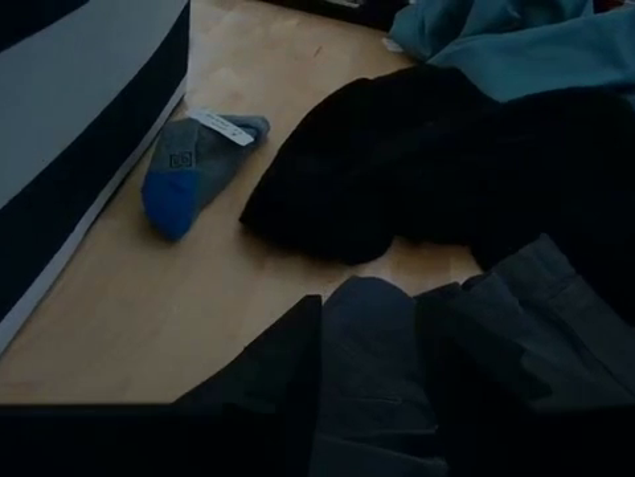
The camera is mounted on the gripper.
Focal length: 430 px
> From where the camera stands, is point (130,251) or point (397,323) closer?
Point (397,323)
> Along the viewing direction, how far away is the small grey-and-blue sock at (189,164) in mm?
295 millimetres
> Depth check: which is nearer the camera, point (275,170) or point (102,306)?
Point (102,306)
